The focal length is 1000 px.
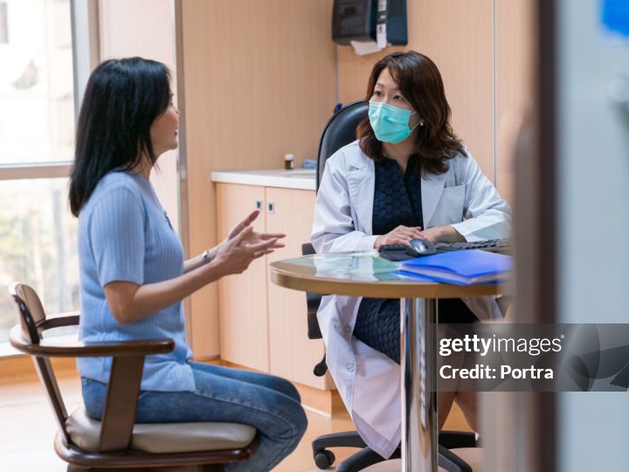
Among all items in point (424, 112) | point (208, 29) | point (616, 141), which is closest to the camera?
point (616, 141)

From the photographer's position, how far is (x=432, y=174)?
8.89 ft

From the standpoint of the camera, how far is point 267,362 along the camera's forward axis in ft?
12.9

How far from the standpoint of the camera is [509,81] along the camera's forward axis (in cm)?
348

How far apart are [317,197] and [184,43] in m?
1.69

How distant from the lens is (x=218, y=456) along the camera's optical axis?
1.92 m

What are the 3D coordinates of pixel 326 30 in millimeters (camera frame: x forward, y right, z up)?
(4487, 53, 921)

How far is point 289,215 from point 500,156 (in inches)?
32.8

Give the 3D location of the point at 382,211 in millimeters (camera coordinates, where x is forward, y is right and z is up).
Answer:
(2684, 182, 65)

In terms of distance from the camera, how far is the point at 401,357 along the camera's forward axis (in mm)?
2221

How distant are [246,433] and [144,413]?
211 millimetres

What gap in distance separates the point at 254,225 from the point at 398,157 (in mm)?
1340

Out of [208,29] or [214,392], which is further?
[208,29]

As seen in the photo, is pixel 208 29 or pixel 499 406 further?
pixel 208 29

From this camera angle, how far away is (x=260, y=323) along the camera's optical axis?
13.0 feet

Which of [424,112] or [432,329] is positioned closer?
[432,329]

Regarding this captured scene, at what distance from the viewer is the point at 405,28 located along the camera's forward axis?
3.97 metres

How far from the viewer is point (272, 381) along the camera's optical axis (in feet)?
7.25

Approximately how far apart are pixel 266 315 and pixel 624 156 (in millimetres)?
3495

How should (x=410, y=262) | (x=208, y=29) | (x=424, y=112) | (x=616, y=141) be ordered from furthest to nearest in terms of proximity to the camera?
(x=208, y=29) > (x=424, y=112) > (x=410, y=262) > (x=616, y=141)

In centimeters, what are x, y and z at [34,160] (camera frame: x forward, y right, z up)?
(450, -125, 34)

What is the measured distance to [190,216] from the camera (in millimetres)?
4228

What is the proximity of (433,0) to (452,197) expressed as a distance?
54.4 inches
